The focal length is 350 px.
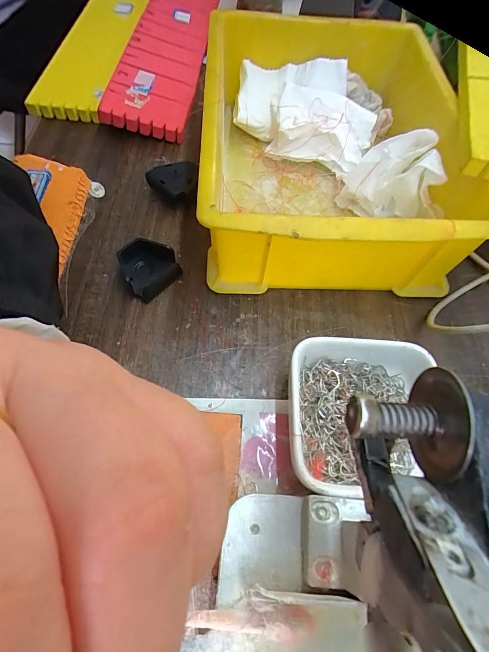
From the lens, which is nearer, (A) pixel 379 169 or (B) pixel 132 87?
(A) pixel 379 169

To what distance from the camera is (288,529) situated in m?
0.160

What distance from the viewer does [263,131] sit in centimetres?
31.2

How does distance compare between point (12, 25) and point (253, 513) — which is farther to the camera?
point (12, 25)

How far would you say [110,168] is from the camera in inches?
11.74

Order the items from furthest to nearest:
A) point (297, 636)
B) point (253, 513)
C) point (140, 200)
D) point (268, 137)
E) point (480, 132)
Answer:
1. point (268, 137)
2. point (140, 200)
3. point (480, 132)
4. point (253, 513)
5. point (297, 636)

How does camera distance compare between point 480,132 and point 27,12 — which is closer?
point 480,132

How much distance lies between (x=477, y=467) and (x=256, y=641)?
128mm

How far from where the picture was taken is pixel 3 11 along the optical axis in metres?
0.597

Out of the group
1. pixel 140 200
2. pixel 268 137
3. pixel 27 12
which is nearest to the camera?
pixel 140 200

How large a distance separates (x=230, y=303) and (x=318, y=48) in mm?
263

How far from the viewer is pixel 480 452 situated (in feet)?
0.219

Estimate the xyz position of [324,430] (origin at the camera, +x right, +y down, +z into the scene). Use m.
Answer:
(0.043, 0.057, 0.187)

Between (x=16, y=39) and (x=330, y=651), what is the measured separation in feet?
3.070

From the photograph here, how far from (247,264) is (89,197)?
0.156 meters

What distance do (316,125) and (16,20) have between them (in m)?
0.663

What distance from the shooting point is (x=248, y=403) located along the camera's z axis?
208mm

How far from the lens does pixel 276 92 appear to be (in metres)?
0.304

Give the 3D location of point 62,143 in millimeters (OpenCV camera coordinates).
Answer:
(-169, -170, 321)

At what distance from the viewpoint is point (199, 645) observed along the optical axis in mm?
134

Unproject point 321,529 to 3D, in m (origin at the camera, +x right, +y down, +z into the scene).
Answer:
(0.034, 0.090, 0.152)

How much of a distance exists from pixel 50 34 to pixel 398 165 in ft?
2.156

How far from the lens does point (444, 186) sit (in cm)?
23.0
